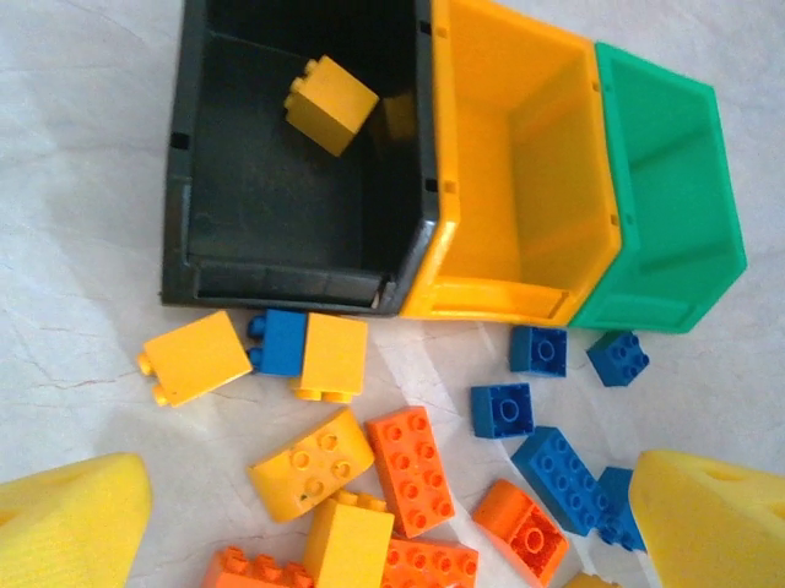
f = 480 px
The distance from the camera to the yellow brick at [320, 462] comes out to 24.4 cm.
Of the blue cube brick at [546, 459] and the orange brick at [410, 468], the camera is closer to the orange brick.
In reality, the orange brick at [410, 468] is 3.5 cm wide.
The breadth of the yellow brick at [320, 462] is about 3.3 cm.
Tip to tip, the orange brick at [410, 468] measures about 6.3 cm.
